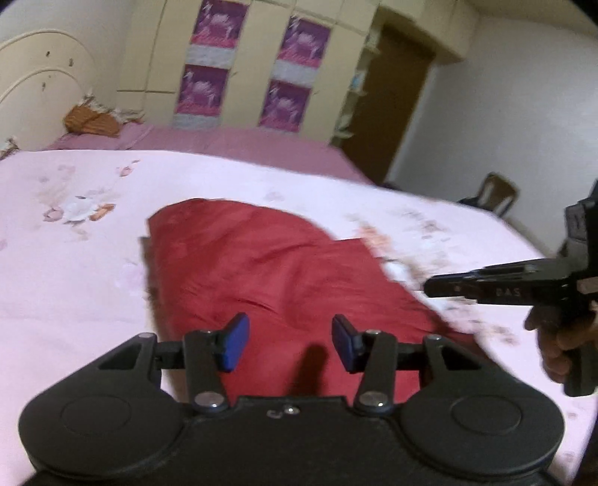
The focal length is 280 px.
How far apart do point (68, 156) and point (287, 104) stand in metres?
2.161

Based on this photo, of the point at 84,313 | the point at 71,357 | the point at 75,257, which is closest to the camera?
the point at 71,357

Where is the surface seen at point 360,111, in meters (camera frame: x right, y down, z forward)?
(0.748, -1.561, 2.806)

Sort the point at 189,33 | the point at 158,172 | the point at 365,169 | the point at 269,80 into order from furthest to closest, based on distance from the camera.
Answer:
the point at 365,169
the point at 269,80
the point at 189,33
the point at 158,172

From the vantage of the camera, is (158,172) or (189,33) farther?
(189,33)

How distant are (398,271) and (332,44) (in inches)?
93.78

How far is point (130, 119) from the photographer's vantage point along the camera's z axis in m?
1.763

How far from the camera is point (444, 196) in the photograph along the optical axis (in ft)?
8.814

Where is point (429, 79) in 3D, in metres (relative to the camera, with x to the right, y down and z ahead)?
(1.669, -2.101, 2.663)

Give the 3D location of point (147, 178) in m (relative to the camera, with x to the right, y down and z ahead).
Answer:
(-0.258, -0.128, 0.434)

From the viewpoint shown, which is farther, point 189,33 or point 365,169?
point 365,169

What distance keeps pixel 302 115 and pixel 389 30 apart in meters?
1.506

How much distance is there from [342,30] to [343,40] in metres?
0.108

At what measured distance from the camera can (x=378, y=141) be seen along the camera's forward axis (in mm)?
3105

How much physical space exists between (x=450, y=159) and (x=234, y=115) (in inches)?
88.10

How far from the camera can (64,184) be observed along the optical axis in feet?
1.148

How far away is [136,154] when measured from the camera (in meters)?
0.495

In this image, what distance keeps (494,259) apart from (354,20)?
7.741 ft

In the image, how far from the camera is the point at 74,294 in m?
0.215

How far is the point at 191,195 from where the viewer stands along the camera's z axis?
0.427 metres

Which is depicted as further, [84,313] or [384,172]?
[384,172]

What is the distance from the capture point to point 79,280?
0.757 feet

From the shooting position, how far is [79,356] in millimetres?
170
